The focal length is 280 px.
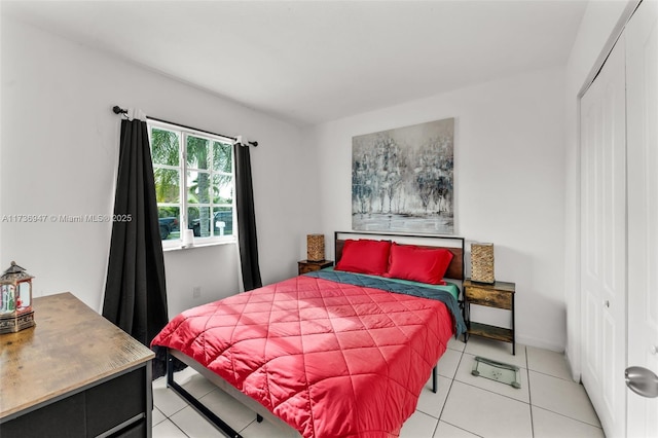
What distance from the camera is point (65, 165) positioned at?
206 centimetres

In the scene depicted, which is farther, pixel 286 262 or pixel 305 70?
pixel 286 262

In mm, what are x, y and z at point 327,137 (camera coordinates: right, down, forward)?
(-22, -1175, 4039)

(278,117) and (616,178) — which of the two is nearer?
(616,178)

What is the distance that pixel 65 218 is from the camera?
2.06 metres

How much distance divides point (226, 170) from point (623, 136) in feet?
10.6

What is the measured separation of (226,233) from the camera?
3.29 meters

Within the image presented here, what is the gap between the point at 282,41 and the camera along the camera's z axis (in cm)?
211

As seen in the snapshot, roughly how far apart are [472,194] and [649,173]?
78.4 inches

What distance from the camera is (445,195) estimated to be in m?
3.09

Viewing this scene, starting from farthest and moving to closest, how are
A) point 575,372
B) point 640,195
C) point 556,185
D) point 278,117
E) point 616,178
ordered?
point 278,117 > point 556,185 > point 575,372 > point 616,178 > point 640,195

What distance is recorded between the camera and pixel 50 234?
2.00 metres

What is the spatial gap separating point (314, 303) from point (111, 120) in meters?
2.22

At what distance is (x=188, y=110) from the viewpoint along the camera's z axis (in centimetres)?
281

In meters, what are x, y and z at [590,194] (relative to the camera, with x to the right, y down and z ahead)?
(1.75, -0.16, 1.88)

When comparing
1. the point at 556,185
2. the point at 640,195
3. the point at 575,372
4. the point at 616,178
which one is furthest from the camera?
the point at 556,185

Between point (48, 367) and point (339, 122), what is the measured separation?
12.0 feet

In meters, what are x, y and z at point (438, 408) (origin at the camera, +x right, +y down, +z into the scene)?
(0.74, 1.28, 1.89)

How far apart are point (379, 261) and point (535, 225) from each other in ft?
5.08

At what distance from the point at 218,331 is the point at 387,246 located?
2.10 m

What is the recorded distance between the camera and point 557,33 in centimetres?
207

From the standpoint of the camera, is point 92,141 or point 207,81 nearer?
point 92,141

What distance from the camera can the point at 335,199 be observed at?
397 centimetres
